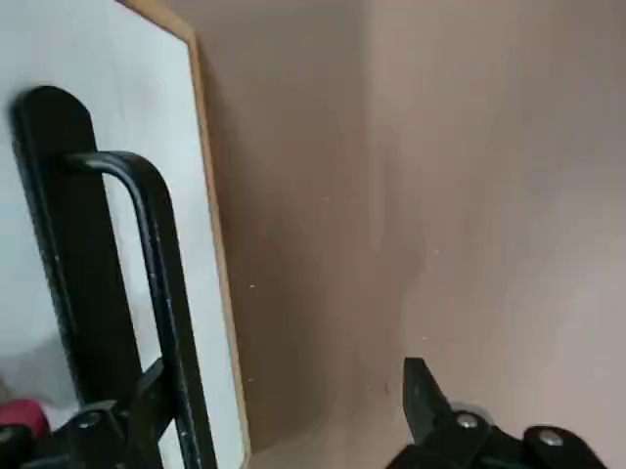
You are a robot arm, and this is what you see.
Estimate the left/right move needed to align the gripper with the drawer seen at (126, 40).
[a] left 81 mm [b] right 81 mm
[a]
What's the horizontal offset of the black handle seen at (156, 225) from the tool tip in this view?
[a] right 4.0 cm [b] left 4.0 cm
[b]
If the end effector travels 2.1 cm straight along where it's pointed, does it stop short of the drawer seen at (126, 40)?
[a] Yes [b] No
[a]
